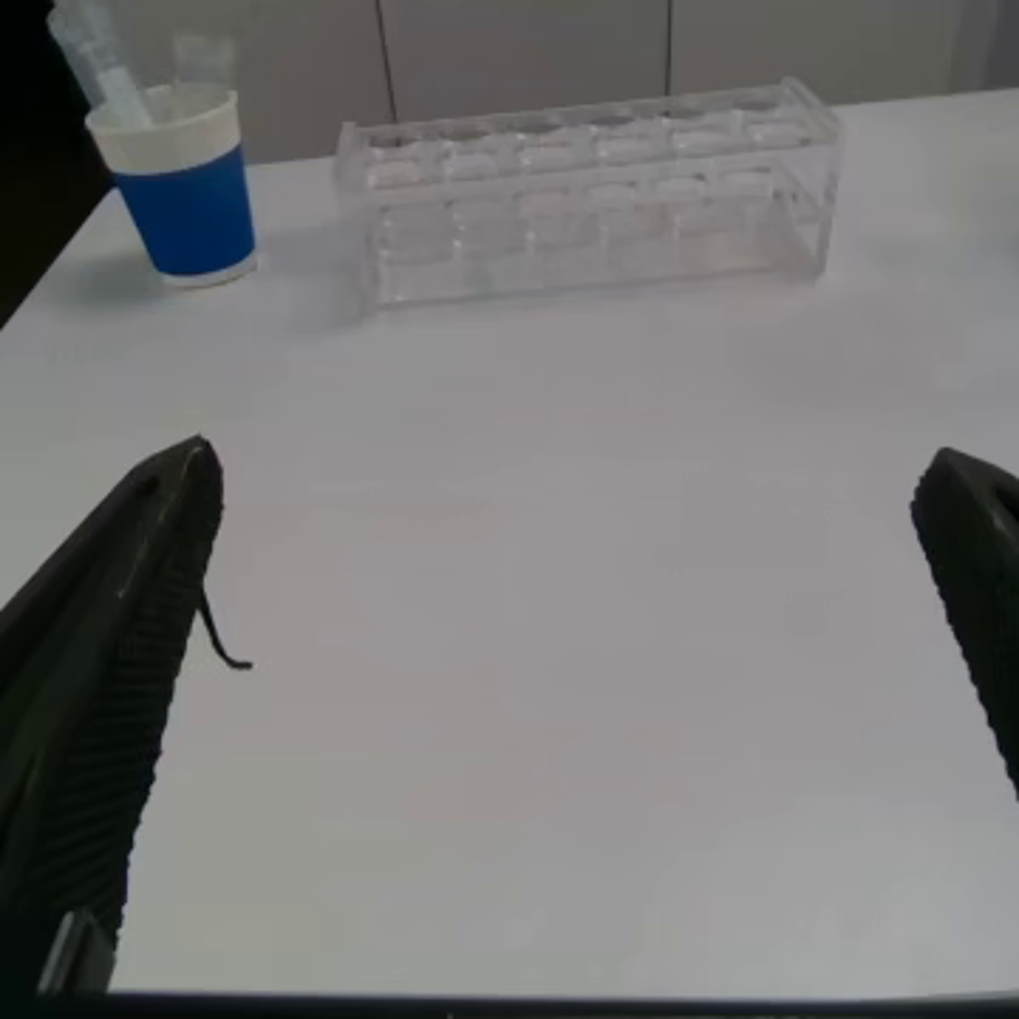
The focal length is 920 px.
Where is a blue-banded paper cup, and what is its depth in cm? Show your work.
Pixel: (174, 159)
Opposite edges: (162, 121), (183, 284)
Size in the image = √((183 − 162)² + (284 − 121)²) = 164 px
Actual size ≈ 8.7 cm
Distance = focal length × actual size ÷ size in the image = 920 × 8.7 ÷ 164 = 48.8 cm
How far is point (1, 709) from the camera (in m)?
0.079
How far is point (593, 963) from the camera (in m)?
0.216
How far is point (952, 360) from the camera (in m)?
0.393
